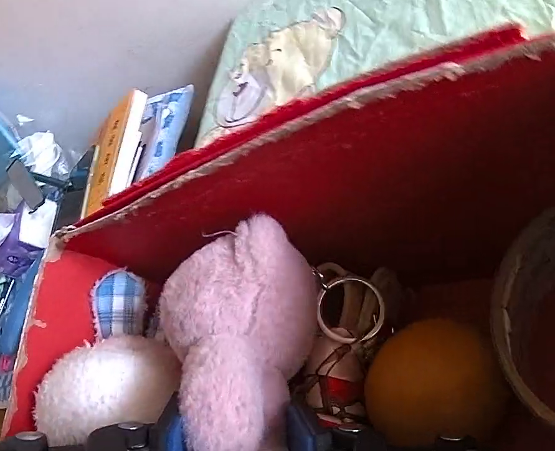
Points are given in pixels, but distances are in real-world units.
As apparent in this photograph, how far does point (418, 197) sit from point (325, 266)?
2.46 inches

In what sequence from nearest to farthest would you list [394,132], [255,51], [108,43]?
[394,132]
[255,51]
[108,43]

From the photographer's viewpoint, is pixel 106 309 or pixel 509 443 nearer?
pixel 509 443

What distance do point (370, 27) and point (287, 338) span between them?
0.303 meters

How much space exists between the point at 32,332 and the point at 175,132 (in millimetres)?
388

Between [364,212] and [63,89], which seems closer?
[364,212]

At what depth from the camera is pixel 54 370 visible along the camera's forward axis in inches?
7.63

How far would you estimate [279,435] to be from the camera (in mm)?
125

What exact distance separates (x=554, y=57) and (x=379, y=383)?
12.7 centimetres

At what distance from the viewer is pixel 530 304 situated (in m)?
0.164

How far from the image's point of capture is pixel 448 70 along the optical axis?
0.357 ft

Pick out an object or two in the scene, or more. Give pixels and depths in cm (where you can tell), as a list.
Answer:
- blue checked ear (120,303): 23.8 cm
- orange ball (431,380): 15.1 cm
- keyring (347,299)
- red cardboard box (425,181): 15.1 cm
- pink teddy bear (232,324): 14.9 cm

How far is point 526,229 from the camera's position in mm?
146

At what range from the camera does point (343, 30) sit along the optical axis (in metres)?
0.387

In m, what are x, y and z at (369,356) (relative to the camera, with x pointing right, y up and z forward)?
(0.039, -0.053, 0.184)

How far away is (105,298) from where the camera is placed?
239 millimetres

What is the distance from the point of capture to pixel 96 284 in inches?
9.70

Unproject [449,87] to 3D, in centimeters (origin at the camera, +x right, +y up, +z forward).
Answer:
(4.5, 3.7, 11.3)
